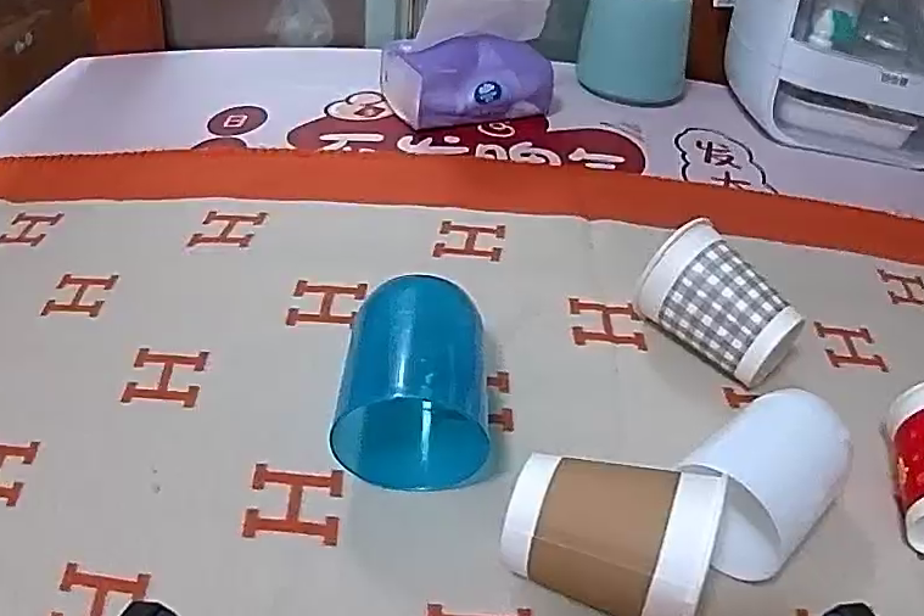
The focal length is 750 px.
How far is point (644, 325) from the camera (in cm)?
46.5
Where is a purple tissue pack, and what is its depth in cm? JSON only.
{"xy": [463, 79], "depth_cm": 61.4}
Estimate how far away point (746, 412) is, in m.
0.356
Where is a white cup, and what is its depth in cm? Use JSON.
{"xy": [773, 482], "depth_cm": 31.1}
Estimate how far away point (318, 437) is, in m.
0.381
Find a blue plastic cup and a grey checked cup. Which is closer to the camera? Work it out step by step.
Blue plastic cup: at (414, 382), depth ≈ 32.9 cm
Grey checked cup: at (720, 301), depth ≈ 40.6 cm
Compare the depths: 32.9 < 40.6
Closer: blue plastic cup
